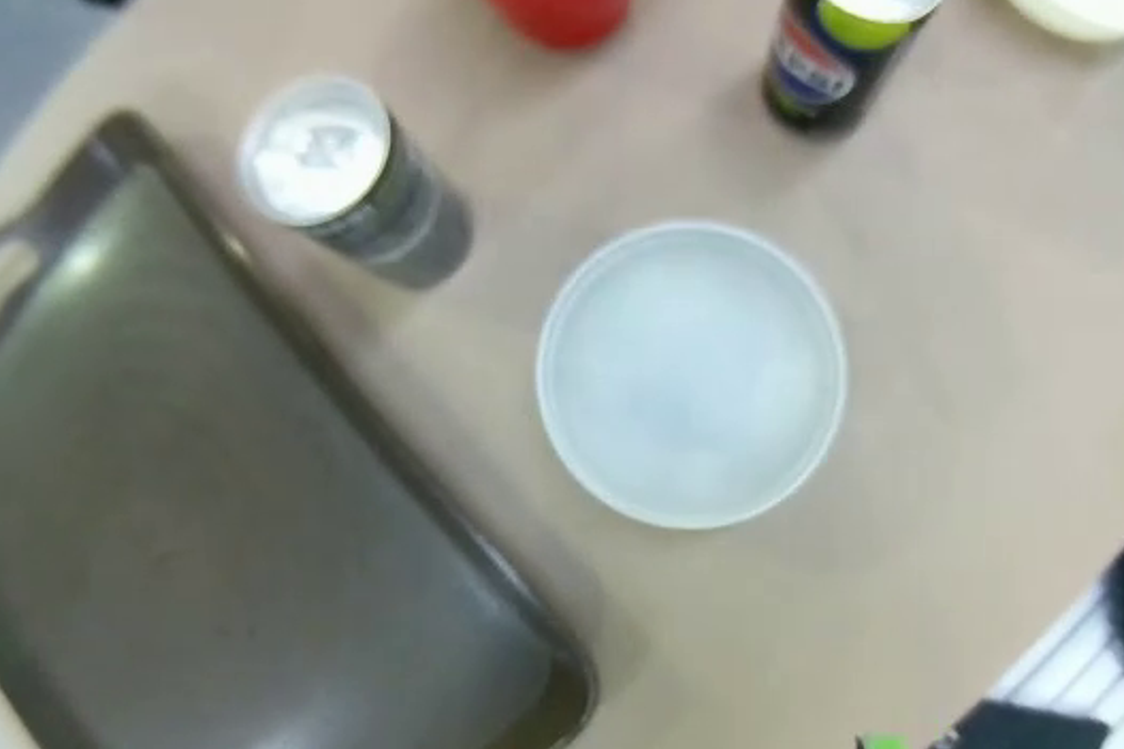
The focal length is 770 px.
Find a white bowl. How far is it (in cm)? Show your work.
Location: (692, 361)
Edges: (691, 222), (691, 528)
Span in the image = 528 − 222 = 306 px
Physical span ≈ 12.0 cm
Distance from the camera = focal length × physical span ÷ span in the image = 770 × 12.0 ÷ 306 = 30.2 cm
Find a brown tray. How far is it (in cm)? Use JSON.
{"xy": [233, 607], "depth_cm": 32.7}
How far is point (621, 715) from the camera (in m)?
0.34
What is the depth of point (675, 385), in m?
0.30
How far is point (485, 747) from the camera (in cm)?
33.0
